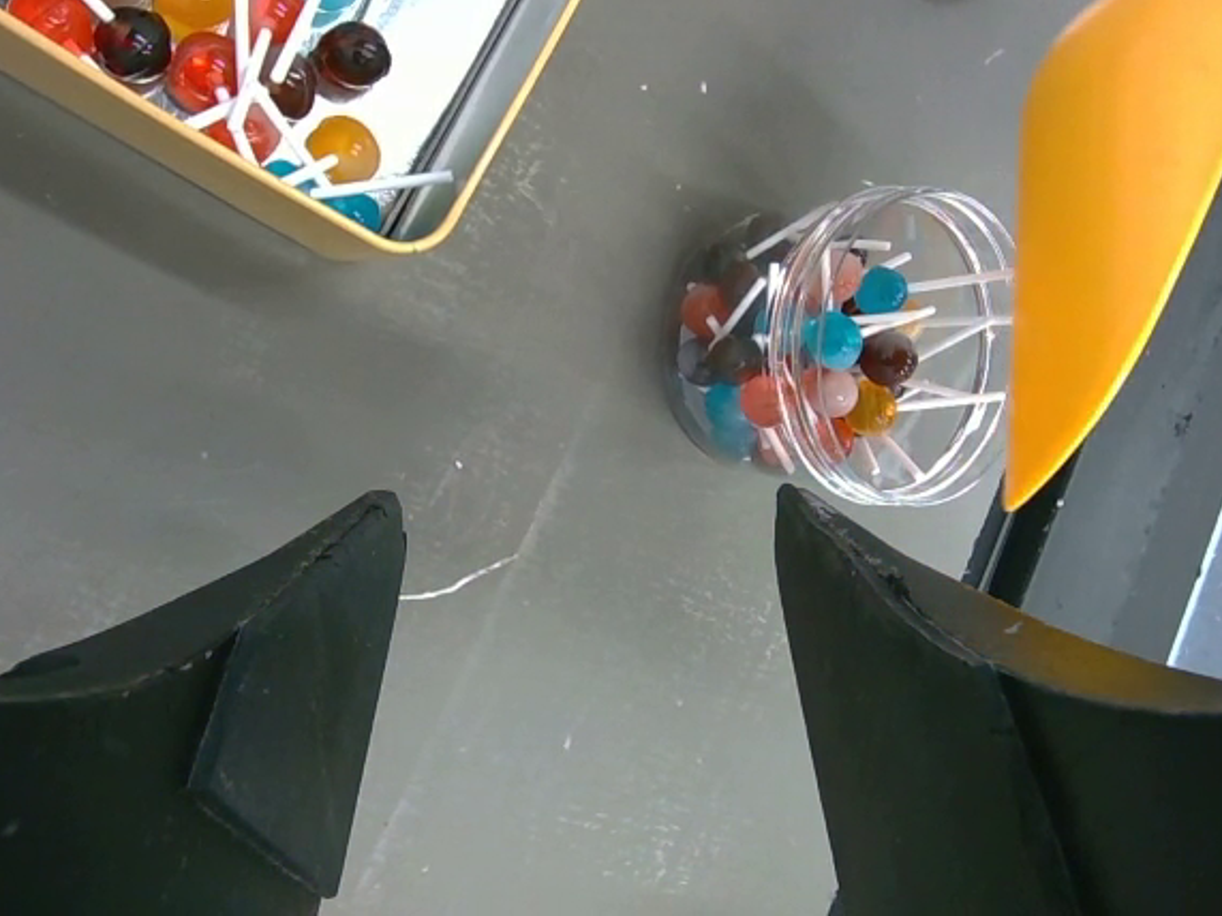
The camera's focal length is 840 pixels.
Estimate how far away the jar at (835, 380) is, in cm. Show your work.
Real size ≈ 7.4 cm
Edges: (829, 491), (845, 200)
Size in pixels = √((845 - 829)² + (491 - 200)²) = 291 px
Depth = focal length · real size / size in pixels = 840 · 7.4 / 291 = 21.4 cm
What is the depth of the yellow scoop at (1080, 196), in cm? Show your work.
Real size ≈ 3.3 cm
Edges: (1020, 168), (1189, 247)
Size in pixels = √((1189 - 1020)² + (247 - 168)²) = 187 px
Depth = focal length · real size / size in pixels = 840 · 3.3 / 187 = 14.8 cm
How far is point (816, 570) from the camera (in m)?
0.121
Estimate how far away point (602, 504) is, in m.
0.243
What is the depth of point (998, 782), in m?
0.067
